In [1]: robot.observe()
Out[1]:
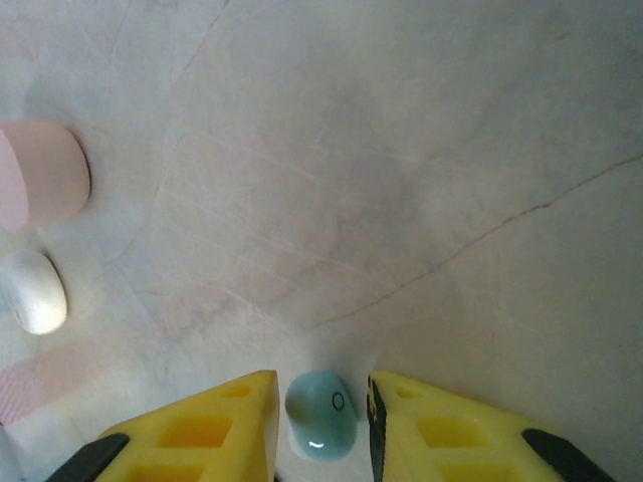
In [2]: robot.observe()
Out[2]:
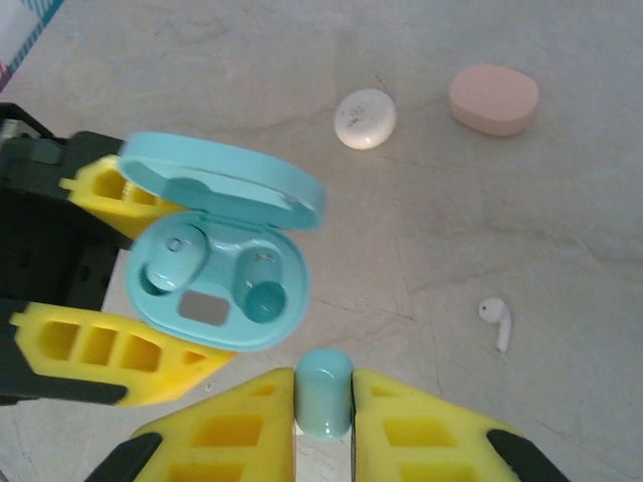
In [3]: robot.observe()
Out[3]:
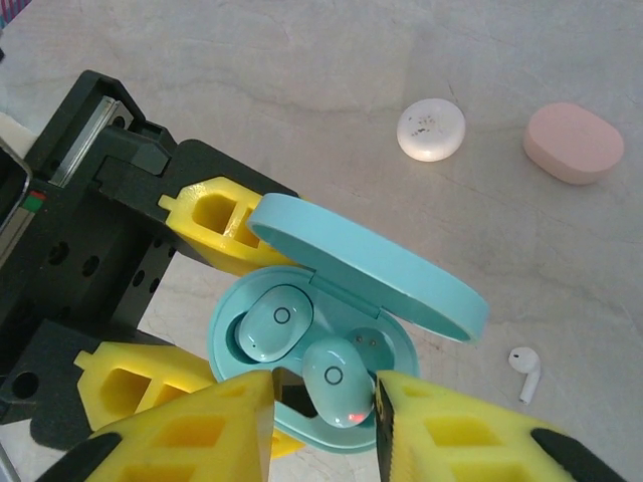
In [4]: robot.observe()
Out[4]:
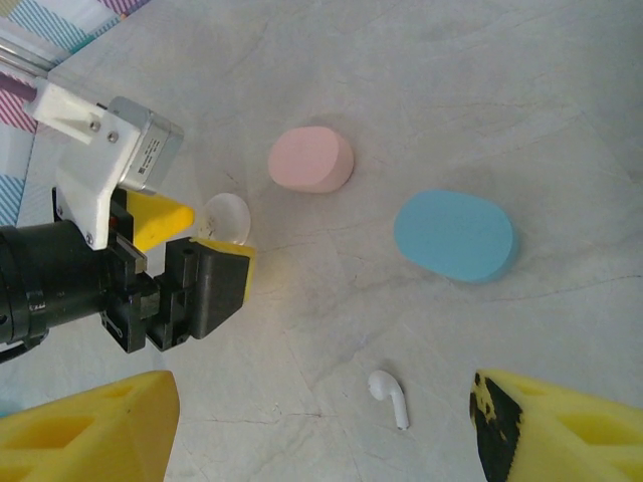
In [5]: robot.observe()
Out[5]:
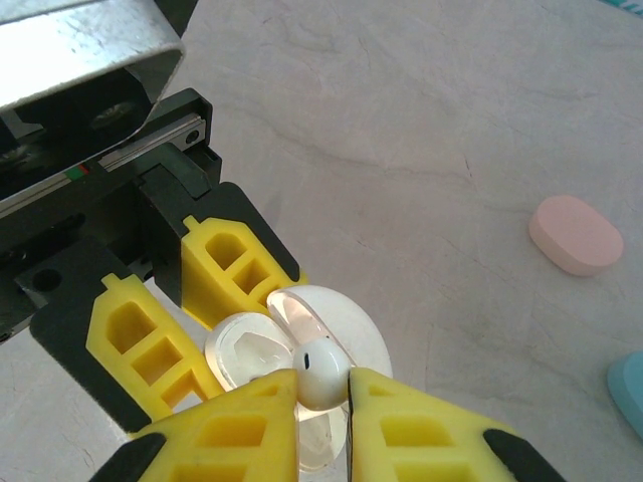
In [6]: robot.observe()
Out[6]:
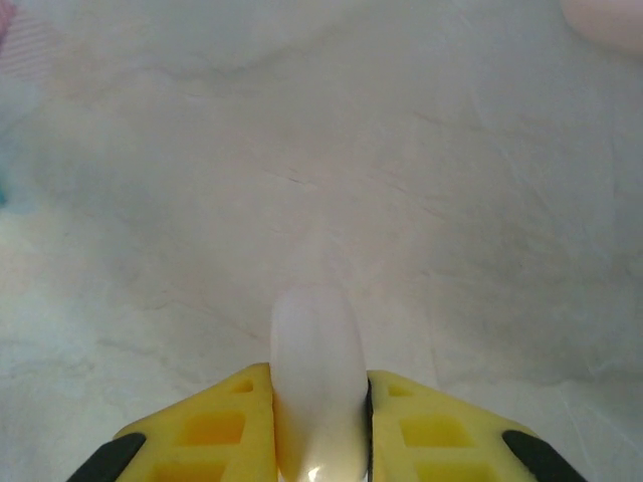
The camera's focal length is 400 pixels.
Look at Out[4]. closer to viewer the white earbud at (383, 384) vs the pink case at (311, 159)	The white earbud.
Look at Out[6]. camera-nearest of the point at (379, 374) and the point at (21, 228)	The point at (379, 374).
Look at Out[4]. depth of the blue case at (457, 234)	7.4 in.
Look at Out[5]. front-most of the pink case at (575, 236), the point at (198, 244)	The point at (198, 244).
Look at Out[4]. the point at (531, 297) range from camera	7.4 in.
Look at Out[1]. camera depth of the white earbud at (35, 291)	8.1 in.
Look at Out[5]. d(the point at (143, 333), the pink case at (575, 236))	10.9 in.
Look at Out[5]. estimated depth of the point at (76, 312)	3.7 in.
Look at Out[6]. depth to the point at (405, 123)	6.7 in.
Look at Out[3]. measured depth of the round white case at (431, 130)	11.2 in.
